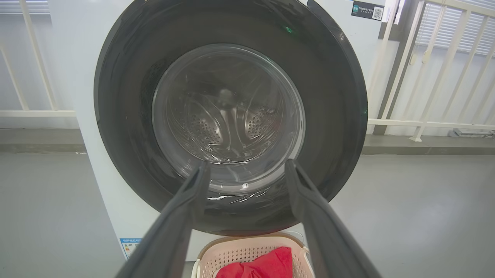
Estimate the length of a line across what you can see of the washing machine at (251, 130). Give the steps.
True size ≈ 54.7 cm
Edge pixels: (81, 130), (365, 130)
Size in the image = 365 - 81 = 284 px
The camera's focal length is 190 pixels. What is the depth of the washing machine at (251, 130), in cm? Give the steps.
Distance from the camera = focal length · true size / size in the image = 190 · 54.7 / 284 = 36.6 cm
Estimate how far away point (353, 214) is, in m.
0.82
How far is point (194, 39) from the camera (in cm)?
32.1
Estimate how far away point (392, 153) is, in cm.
143.5
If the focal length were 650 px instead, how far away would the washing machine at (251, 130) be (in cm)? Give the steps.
Distance from the camera = focal length · true size / size in the image = 650 · 54.7 / 284 = 125.2 cm
